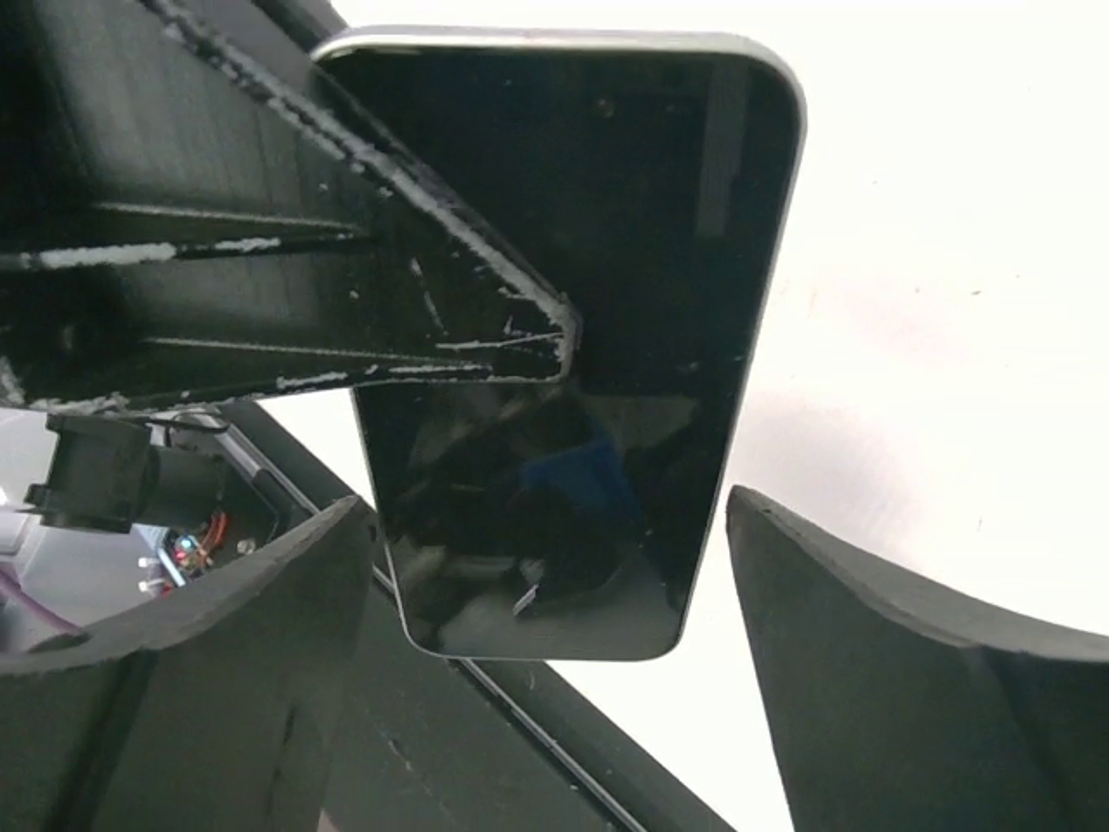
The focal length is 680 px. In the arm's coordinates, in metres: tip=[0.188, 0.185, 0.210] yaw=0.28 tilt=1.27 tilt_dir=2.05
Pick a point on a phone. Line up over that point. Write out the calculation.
Phone: at (629, 160)
Spot straight below the gripper: (550, 505)
Offset right in the picture ≈ 0.046 m
Offset up in the picture ≈ 0.036 m
Picture right, in the arm's axes = (cos(yaw), sin(yaw)) = (cos(0.28), sin(0.28)) = (0.961, 0.276)
Picture up, in the arm's axes = (-sin(yaw), cos(yaw)) = (-0.276, 0.961)
Move = offset right · picture right + offset up · picture up = 0.046 · (0.961, 0.276) + 0.036 · (-0.276, 0.961) = (0.034, 0.047) m
Goal = tip + move = (0.188, 0.185) + (0.034, 0.047) = (0.222, 0.232) m
Distance to move = √(0.034² + 0.047²) = 0.058 m
Lined up before moving (within 0.02 m)? 0.058 ≥ 0.02, so no
